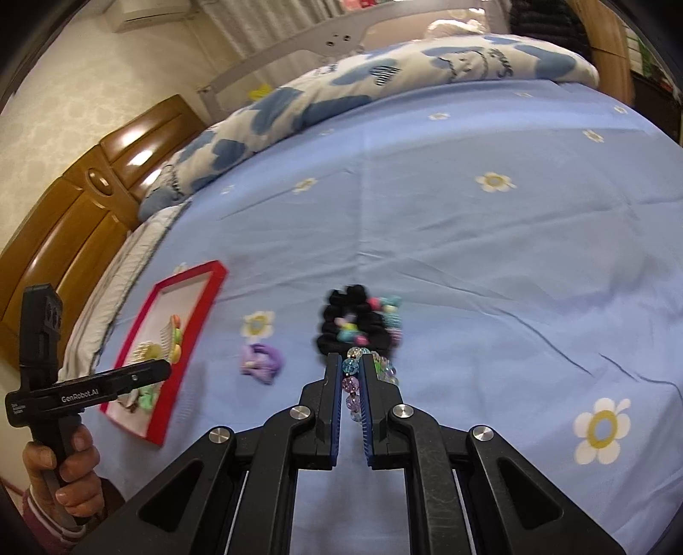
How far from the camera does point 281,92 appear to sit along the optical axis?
2.314 feet

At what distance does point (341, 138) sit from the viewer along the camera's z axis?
55.7 centimetres

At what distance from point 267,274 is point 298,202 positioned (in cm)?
16.0

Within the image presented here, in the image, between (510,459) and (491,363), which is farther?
(491,363)

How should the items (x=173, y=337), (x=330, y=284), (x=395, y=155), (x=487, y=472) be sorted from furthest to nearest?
(x=395, y=155)
(x=330, y=284)
(x=173, y=337)
(x=487, y=472)

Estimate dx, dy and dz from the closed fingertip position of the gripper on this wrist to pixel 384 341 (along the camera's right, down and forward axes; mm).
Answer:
(26, -2, 58)

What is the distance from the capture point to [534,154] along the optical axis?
0.28 meters

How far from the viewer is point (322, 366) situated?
216 mm

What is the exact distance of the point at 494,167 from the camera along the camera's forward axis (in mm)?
291

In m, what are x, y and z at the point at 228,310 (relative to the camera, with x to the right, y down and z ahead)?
(-0.155, 0.022, 0.320)

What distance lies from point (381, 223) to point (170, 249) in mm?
590

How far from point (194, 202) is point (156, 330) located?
593mm

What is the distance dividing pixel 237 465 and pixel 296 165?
1.998 ft

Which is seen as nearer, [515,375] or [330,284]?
[515,375]

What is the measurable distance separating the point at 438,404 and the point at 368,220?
0.762ft

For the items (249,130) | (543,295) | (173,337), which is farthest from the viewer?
(249,130)

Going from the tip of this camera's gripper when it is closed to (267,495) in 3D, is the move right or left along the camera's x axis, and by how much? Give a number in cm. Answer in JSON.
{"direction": "left", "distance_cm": 1.8}

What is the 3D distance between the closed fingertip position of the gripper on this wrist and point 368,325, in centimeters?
7.5

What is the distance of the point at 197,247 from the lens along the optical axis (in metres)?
0.51

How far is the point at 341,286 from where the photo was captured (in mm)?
267

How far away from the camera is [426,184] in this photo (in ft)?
1.05

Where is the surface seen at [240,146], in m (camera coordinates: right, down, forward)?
(-0.372, -0.513, 0.759)

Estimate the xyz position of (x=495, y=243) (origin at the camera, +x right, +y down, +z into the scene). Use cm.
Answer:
(14.3, -4.8, 22.2)

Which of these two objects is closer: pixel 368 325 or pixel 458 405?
pixel 458 405

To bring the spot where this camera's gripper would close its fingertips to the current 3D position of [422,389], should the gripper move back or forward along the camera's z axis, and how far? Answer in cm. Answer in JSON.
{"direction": "forward", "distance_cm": 4.2}

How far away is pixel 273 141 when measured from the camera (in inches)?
30.21

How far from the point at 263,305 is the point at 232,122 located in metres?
0.88
